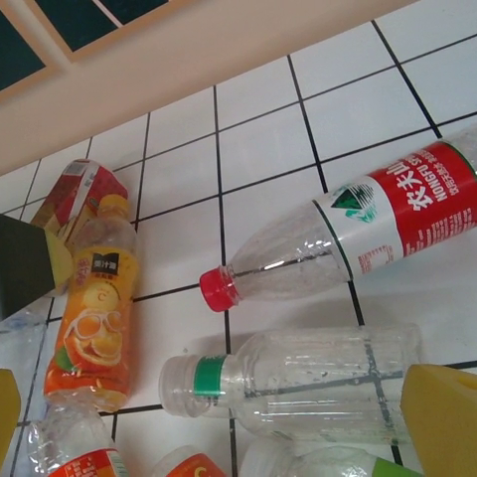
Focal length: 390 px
Operator: Answer right or left: which side of the crushed red-labelled bottle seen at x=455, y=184 is the gripper on in the image?
Robot: Left
Operator: Give the horizontal direction the red label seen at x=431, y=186 has to move in to be centred in the image.
Robot: Left
